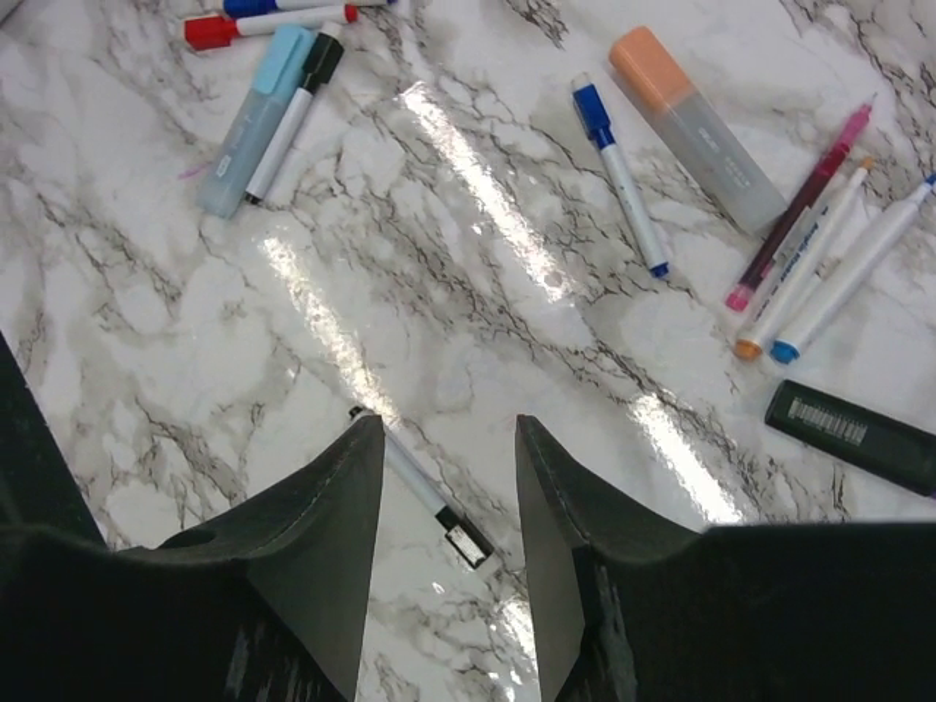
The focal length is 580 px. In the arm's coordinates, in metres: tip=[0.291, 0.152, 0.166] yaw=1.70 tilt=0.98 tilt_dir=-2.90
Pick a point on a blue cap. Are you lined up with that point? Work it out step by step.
Blue cap: at (590, 106)
Going straight down, the gripper lands at: (509, 421)
Gap right in the image: about 0.046 m
Gap up in the image: about 0.158 m
Image right, in the arm's axes = (cos(yaw), sin(yaw)) = (cos(1.70), sin(1.70)) = (-0.129, 0.992)
Image up, in the arm's axes = (-sin(yaw), cos(yaw)) = (-0.992, -0.129)
Move = gap right * image right + gap up * image up = 0.046 * (-0.129, 0.992) + 0.158 * (-0.992, -0.129) = (-0.163, 0.025) m
New position = tip + move = (0.291, 0.152) + (-0.163, 0.025) = (0.128, 0.177) m
Distance to move = sqrt((-0.163)^2 + 0.025^2) = 0.165 m
Lined up (within 0.02 m)? 0.165 >= 0.02, so no
